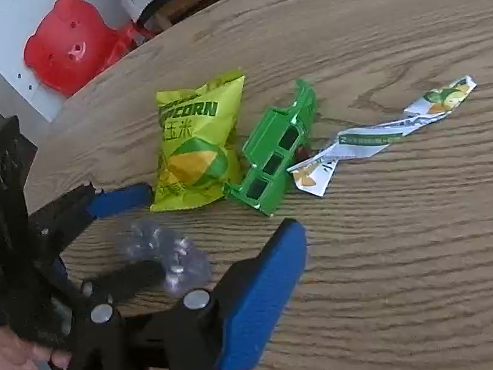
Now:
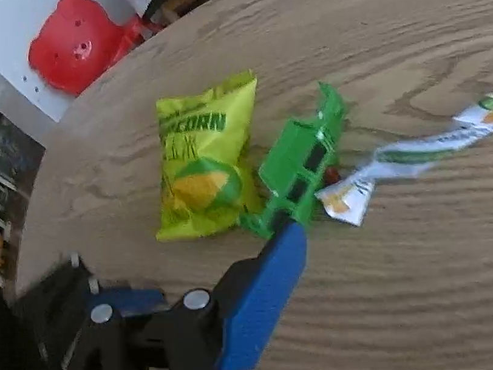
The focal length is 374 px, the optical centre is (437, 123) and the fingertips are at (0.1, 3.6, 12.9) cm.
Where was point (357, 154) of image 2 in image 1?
[325, 139]
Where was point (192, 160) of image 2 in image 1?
[187, 140]
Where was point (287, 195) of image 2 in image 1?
[264, 168]
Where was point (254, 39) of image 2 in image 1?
[243, 45]
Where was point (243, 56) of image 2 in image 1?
[233, 59]
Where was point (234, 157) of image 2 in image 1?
[222, 140]
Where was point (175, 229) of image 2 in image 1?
[167, 202]
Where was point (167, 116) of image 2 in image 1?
[166, 105]
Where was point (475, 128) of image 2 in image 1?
[420, 117]
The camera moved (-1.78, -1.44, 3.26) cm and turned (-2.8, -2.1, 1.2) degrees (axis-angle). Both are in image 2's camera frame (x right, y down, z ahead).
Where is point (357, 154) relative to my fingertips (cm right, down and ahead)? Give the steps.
Match in image 1: (325, 139)
Lens distortion: small
Corrected for the turn = (325, 139) rotated by (2.8, 2.1, -1.2) degrees = (340, 123)
Disparity in y = 123 - 154 = -31 px
Pixels from centre = 123 - 123 = 0 px
Depth = (focal length · move down - pixels from centre · move ahead) / disparity = (374 · (-1.44) - 0 · 3.26) / (-31) = (-538.56 - 0) / (-31) = -538.56 / (-31) = 17.4 cm
Right of the camera = (x - centre x) · depth / focal length = (357 - 437) · 17.4 / 374 = -3.7 cm
Down from the camera = (y - centre y) · depth / focal length = (154 - 123) · 17.4 / 374 = 1.4 cm
Offset = (right, down, depth) - fingertips = (-3.7, 1.4, 17.4) - (0.1, 3.6, 12.9) = (-3.8, -2.2, 4.5) cm
Would the fingertips close on that exact spot? no
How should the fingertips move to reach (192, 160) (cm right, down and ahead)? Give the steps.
Match in image 1: (187, 140)
Lens distortion: noticeable, but triangulation still works here
Corrected for the turn = (187, 140) rotated by (2.8, 2.1, -1.2) degrees = (207, 126)
Disparity in y = 126 - 160 = -34 px
Pixels from centre = 126 - 123 = 3 px
Depth = (focal length · move down - pixels from centre · move ahead) / disparity = (374 · (-1.44) - 3 · 3.26) / (-34) = (-538.56 - 9.78) / (-34) = -548.34 / (-34) = 16.1 cm
Right of the camera ≈ -12.6 cm
Down from the camera ≈ 1.9 cm
Offset = (right, down, depth) - fingertips = (-12.6, 1.9, 16.1) - (0.1, 3.6, 12.9) = (-12.7, -1.7, 3.2) cm
Would the fingertips close on that exact spot? no
